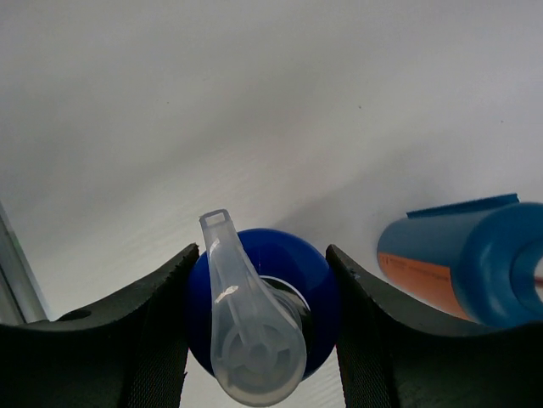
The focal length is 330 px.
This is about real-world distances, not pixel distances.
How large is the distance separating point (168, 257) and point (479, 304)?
21.2cm

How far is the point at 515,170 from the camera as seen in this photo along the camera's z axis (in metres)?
0.26

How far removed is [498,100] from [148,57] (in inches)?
11.27

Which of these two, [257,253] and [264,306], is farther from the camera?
[257,253]

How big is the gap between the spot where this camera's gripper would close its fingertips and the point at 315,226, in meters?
0.12

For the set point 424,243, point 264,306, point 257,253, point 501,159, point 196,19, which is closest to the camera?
point 264,306

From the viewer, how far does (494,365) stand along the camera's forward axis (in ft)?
0.15

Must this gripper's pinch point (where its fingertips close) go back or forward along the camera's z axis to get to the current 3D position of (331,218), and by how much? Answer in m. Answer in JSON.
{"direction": "forward", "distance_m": 0.110}

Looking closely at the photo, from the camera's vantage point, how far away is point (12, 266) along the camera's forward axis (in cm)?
27.0

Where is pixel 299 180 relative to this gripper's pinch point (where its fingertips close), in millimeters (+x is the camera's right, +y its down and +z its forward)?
(26, -41, 114)

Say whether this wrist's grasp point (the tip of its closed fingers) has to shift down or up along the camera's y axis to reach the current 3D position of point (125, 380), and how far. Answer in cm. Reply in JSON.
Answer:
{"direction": "down", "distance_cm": 1.8}

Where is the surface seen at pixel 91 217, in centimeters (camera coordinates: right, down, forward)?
(-14.7, 0.9, 26.9)

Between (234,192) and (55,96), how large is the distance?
175 millimetres

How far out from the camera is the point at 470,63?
0.26m

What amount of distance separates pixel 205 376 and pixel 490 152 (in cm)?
28.2

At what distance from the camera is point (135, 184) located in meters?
0.27

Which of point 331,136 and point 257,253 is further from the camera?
point 331,136

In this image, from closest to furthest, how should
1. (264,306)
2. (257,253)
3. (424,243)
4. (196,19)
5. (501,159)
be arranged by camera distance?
(264,306), (257,253), (424,243), (501,159), (196,19)

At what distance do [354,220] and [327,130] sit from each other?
0.07m

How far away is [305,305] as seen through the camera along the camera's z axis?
0.11 meters

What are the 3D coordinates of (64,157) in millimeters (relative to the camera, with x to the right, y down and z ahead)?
(-173, -41, 274)

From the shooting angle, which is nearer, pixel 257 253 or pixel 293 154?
pixel 257 253

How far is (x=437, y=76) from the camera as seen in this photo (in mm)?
263

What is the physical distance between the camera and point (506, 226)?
0.12 meters

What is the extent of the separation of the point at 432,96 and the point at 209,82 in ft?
0.59

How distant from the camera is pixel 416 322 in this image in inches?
2.80

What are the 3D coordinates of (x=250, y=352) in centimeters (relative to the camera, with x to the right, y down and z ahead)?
(-0.5, 3.8, 8.6)
